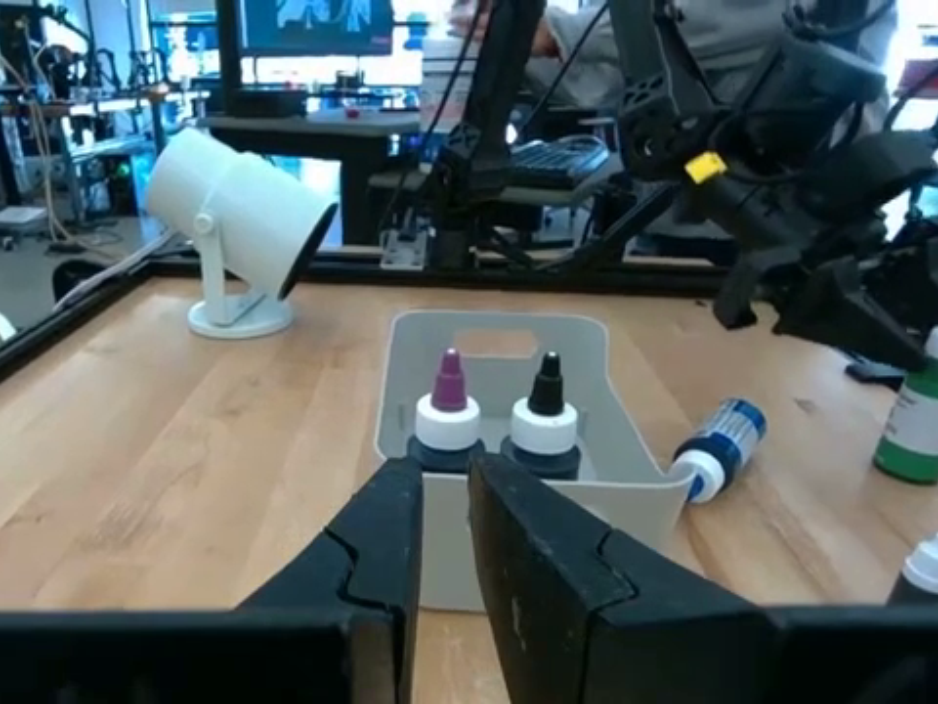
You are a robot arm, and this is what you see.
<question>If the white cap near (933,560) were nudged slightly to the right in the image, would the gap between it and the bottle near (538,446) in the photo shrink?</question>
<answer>No</answer>
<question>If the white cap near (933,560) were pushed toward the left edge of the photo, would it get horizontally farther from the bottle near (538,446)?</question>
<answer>No</answer>
